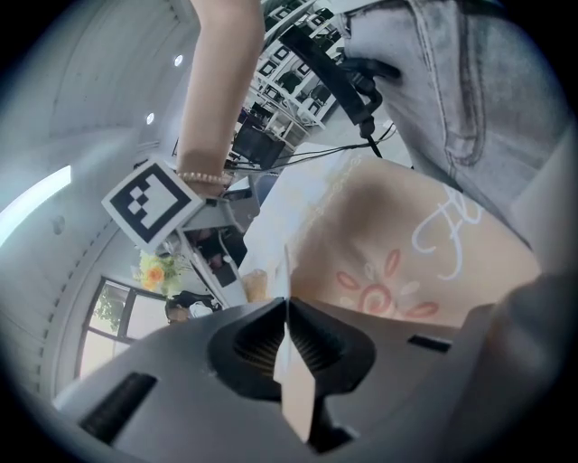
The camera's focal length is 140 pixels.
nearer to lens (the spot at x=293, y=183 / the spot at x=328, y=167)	The spot at x=328, y=167
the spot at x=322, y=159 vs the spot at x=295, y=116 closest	The spot at x=322, y=159
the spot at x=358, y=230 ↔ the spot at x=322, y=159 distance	20 centimeters
